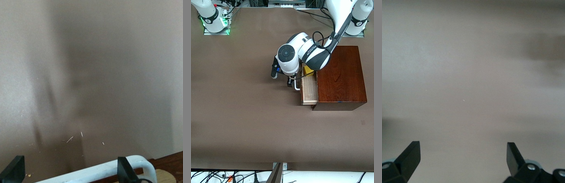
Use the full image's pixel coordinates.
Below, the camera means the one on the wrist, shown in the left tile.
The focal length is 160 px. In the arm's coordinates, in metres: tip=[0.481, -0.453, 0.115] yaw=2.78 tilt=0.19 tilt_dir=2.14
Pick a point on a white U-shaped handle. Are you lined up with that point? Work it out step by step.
White U-shaped handle: pixel (83, 176)
Spot straight below the gripper: (64, 120)
Offset right in the picture ≈ 0.011 m
Offset up in the picture ≈ -0.010 m
Picture right, in the arm's axes = (cos(yaw), sin(yaw)) = (cos(2.78), sin(2.78)) = (-0.935, 0.354)
Picture up, in the arm's axes = (-sin(yaw), cos(yaw)) = (-0.354, -0.935)
Move = offset right × picture right + offset up × picture up = 0.011 × (-0.935, 0.354) + (-0.010) × (-0.354, -0.935) = (-0.007, 0.013) m
Goal = tip + move = (0.481, -0.453) + (-0.007, 0.013) = (0.474, -0.440) m
Distance to move = √((-0.007)² + 0.013²) = 0.015 m
Lined up (within 0.02 m)? 0.015 < 0.02, so yes
